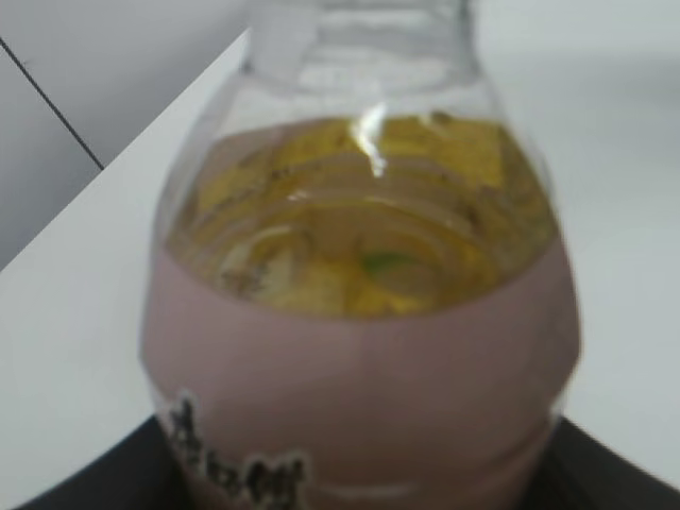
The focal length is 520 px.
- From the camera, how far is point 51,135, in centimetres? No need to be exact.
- It's 53 centimetres away.
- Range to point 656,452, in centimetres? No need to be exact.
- 24 centimetres or so.
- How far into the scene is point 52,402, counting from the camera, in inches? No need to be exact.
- Roughly 13 inches from the viewpoint.
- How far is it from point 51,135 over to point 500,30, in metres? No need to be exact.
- The distance is about 0.45 metres.
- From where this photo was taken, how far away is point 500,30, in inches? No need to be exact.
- Its depth is about 19 inches.
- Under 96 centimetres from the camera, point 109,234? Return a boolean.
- true
